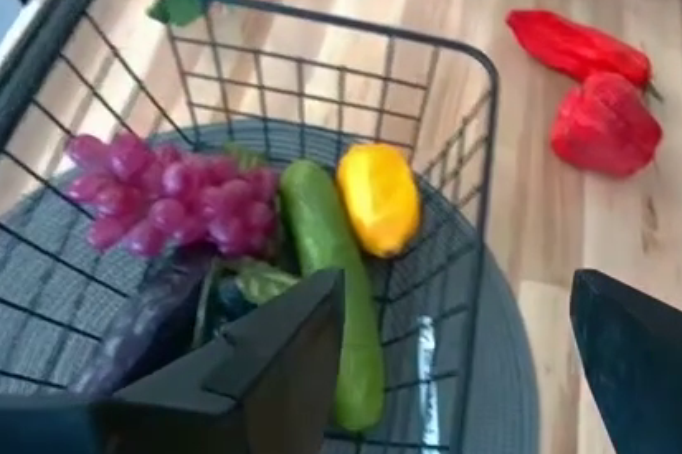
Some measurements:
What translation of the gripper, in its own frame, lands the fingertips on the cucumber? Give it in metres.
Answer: left by 0.043, down by 0.119 and forward by 0.152
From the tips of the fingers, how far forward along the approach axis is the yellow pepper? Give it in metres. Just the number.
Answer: 0.208
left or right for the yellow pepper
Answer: left
